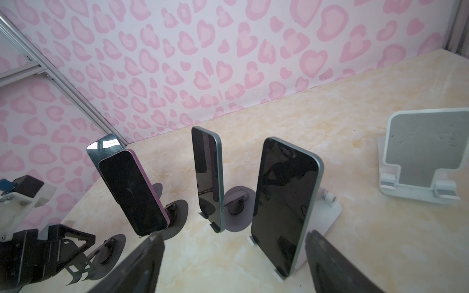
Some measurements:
**Question:** Is there more horizontal room between the white stand at (326, 212) and the left edge of the photo than between it and the right edge? Answer in JSON.
**Answer:** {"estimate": "yes"}

**Question:** If this photo were flipped top-to-bottom, on which side of centre would the white stand at (326, 212) be: right or left? Answer in JSON.
**Answer:** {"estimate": "right"}

**Question:** If the two vertical halves of the frame changed places, would the purple-edged phone at (124, 176) be found to the left of the centre line? Answer in JSON.
**Answer:** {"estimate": "no"}

